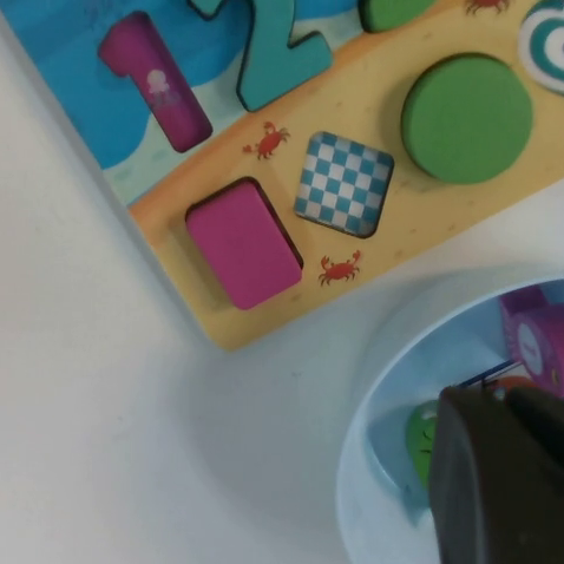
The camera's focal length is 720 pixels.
The distance between the camera and the long blue board comes out to 20 centimeters.
The green disc sits 19 centimeters from the camera.
The green disc is approximately 3 centimeters in width.
